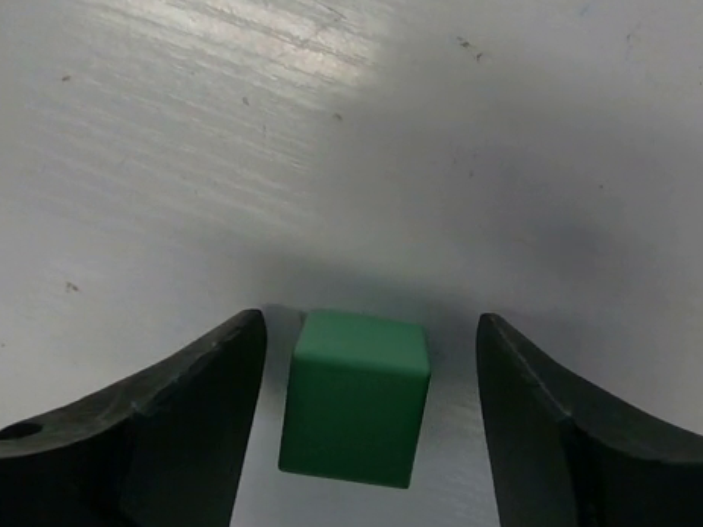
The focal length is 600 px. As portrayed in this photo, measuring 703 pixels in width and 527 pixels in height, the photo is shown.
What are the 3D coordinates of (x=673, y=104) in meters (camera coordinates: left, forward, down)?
(-0.076, 0.135, -0.038)

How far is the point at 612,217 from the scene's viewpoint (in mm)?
142

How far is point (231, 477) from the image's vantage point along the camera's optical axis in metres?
0.123

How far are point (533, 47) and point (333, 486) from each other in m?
0.124

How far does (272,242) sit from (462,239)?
0.153ft

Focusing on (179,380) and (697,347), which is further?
(697,347)

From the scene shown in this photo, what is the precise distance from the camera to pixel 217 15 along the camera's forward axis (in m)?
0.136

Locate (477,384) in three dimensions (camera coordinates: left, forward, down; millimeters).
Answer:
(-33, 155, 32)

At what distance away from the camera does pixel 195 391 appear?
0.331ft

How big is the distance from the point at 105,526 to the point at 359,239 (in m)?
0.089

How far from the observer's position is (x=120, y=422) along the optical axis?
0.265 feet

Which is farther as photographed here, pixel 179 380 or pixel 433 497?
pixel 433 497

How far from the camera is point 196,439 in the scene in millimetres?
102

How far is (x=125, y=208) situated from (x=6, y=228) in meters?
0.030

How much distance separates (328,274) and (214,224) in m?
0.030

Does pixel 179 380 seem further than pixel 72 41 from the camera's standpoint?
No

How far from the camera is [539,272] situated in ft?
0.481

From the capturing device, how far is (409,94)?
0.138 m

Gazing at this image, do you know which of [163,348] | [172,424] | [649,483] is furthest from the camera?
[163,348]

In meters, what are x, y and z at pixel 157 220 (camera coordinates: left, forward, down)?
(0.047, 0.149, -0.010)

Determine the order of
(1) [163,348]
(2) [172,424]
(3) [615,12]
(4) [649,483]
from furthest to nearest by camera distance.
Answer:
(1) [163,348] > (3) [615,12] > (2) [172,424] > (4) [649,483]

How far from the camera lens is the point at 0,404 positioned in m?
0.164
